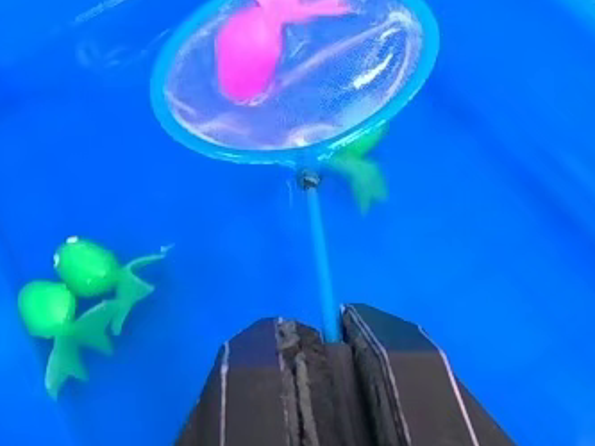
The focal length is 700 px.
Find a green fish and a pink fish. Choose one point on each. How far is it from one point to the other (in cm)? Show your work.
Green fish: pixel (90, 270), depth ≈ 22.4 cm
Pink fish: pixel (249, 41), depth ≈ 18.3 cm
Gap across the image ≈ 7.9 cm
Depth gap = 22.4 − 18.3 = 4.1 cm
Distance = √(gap across the image² + depth gap²) = √(7.9² + 4.1²) = 8.9 cm
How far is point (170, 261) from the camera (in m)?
0.236
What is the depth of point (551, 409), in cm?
18.9
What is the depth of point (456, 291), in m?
0.209
